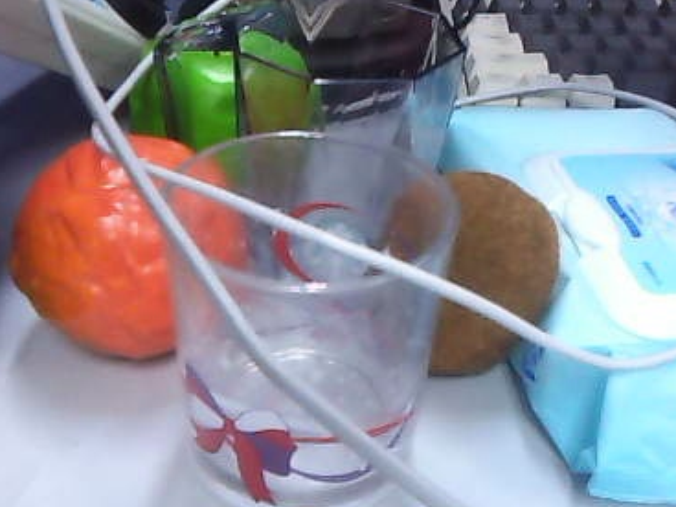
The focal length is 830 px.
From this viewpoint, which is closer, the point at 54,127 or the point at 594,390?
the point at 594,390

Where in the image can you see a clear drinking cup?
[305, 327]

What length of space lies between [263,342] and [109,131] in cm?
6.3

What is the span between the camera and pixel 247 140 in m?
0.249

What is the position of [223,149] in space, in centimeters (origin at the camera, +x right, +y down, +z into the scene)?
(-3.4, -3.0, 24.6)

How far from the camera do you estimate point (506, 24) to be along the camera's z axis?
1.512 feet

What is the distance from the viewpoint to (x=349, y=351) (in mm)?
208

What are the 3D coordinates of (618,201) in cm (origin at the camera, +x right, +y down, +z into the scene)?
(10.6, -2.0, 32.0)

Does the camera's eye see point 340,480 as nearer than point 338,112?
Yes

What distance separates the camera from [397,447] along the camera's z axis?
0.253 m

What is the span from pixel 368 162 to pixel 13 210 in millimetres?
197

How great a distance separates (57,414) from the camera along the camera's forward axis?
279mm

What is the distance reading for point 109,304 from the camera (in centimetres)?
26.1

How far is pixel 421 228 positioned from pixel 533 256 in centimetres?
4.4

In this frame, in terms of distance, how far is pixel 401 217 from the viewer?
254mm

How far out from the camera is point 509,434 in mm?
279

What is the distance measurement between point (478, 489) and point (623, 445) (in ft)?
0.158

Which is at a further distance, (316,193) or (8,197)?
(8,197)
